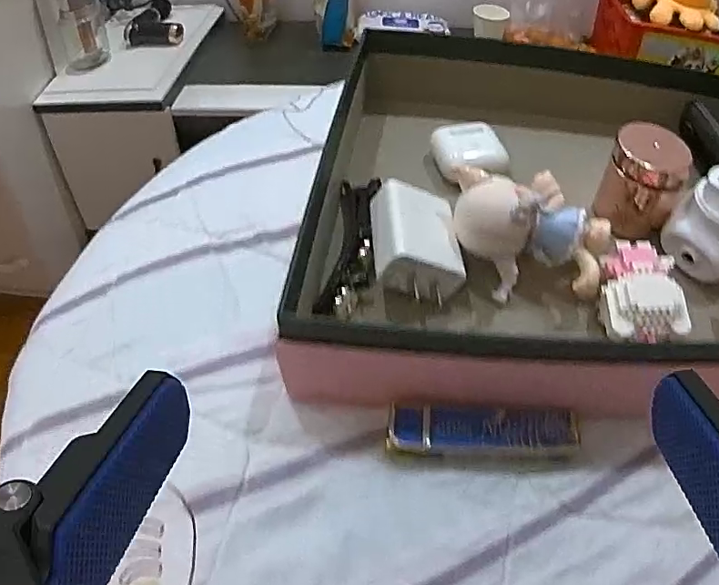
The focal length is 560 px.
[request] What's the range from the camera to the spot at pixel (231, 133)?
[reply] approx. 369 millimeters
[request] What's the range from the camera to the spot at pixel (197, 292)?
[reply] approx. 282 millimeters
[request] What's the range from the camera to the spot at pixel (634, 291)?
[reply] approx. 241 millimeters
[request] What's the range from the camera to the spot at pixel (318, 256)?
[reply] approx. 272 millimeters
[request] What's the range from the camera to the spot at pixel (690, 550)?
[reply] approx. 192 millimeters
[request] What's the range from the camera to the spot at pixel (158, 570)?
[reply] approx. 195 millimeters
